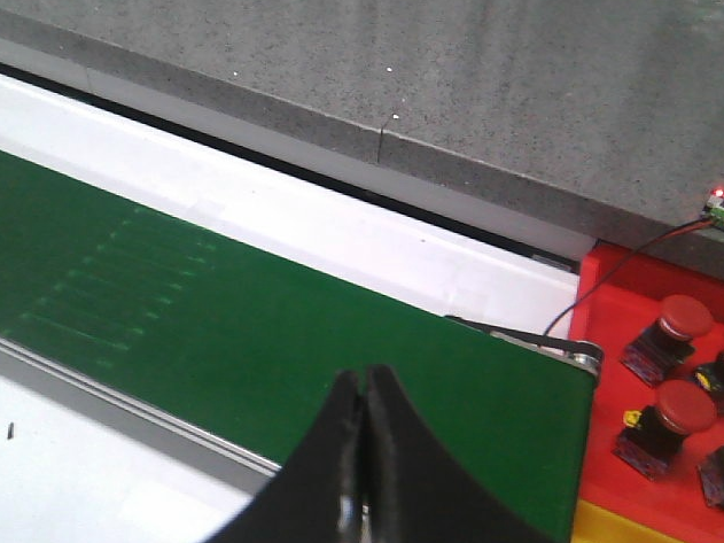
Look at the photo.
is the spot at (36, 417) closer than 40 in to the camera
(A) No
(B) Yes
B
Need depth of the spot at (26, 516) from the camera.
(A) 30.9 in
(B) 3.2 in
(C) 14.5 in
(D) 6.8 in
C
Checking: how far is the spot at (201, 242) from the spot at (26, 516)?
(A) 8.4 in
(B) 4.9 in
A
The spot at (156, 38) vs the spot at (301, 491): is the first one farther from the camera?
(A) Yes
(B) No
A
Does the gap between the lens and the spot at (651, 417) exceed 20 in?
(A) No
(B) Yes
A
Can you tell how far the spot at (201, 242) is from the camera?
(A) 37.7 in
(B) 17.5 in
B
